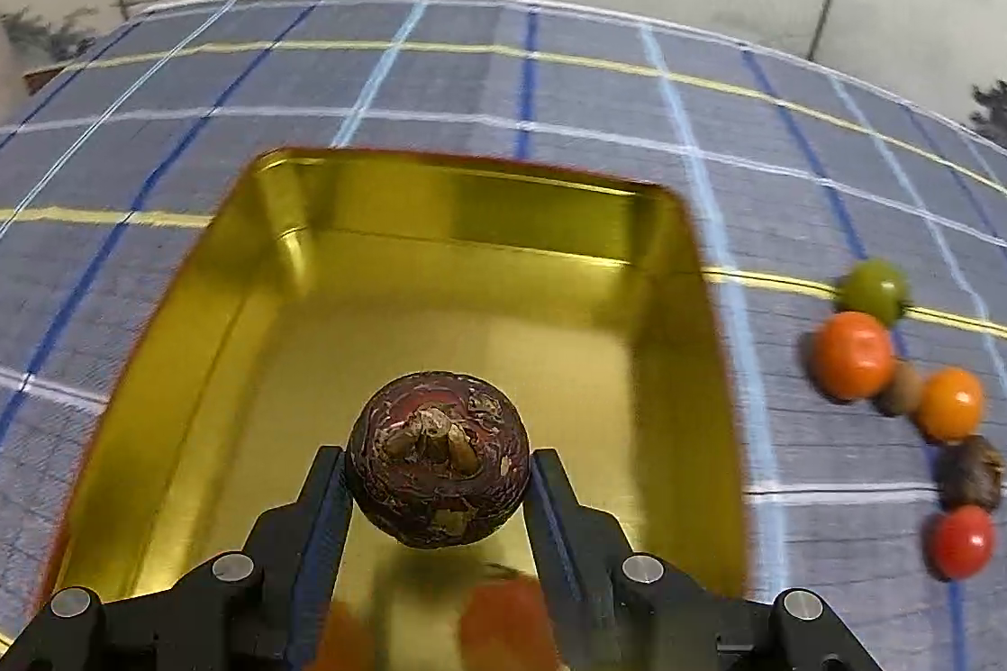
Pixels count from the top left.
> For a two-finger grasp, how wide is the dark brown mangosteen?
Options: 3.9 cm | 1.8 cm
3.9 cm
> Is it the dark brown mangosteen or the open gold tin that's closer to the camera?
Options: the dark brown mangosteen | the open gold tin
the dark brown mangosteen
